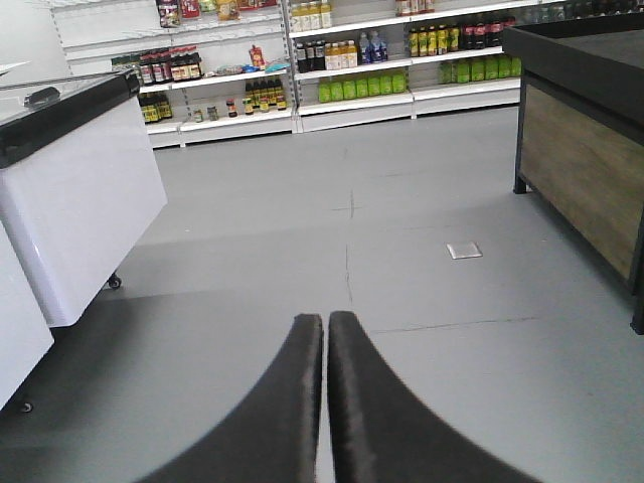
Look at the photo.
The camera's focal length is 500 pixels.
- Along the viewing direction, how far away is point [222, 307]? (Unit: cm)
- It's 183.8cm away.
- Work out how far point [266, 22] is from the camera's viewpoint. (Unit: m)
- I'd say 3.917m.
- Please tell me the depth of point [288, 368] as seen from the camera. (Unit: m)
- I'd estimate 0.089m.
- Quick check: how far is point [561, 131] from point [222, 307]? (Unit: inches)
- They're about 54.5in apart.
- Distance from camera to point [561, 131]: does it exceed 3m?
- no
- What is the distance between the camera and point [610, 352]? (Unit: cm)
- I'd estimate 138.8cm.
